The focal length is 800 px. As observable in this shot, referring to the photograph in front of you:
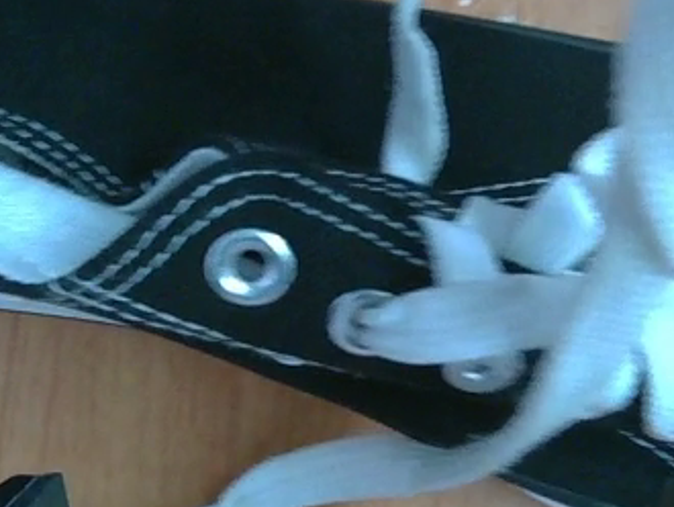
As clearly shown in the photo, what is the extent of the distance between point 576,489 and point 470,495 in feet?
0.109

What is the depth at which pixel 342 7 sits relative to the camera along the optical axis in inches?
5.48

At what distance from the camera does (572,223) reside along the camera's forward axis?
4.21 inches

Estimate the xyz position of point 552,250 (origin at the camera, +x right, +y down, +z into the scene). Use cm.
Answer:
(2.9, 0.0, 10.7)

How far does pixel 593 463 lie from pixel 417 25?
7.8 cm

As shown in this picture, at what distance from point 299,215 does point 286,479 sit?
0.237 ft

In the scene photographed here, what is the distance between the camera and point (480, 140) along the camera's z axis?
0.442 feet

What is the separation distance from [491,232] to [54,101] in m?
0.071

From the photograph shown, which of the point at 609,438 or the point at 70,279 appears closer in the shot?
the point at 70,279

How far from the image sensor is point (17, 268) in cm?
10.6

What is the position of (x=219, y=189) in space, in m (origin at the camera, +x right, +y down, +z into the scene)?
(-0.014, -0.008, 0.096)

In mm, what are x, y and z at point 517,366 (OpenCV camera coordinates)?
(24, 15, 105)

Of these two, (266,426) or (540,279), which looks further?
(266,426)

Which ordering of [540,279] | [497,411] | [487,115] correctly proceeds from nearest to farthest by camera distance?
[540,279]
[497,411]
[487,115]

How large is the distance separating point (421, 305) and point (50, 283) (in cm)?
4.6

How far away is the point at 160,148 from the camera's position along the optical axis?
0.125m

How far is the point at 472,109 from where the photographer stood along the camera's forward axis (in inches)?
5.34

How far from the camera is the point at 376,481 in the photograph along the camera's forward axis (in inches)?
5.63

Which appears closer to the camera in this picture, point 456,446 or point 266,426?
point 456,446

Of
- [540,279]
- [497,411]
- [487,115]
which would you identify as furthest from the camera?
[487,115]

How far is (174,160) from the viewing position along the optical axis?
12.1cm

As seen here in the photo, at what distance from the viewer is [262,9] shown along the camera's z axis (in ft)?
0.447
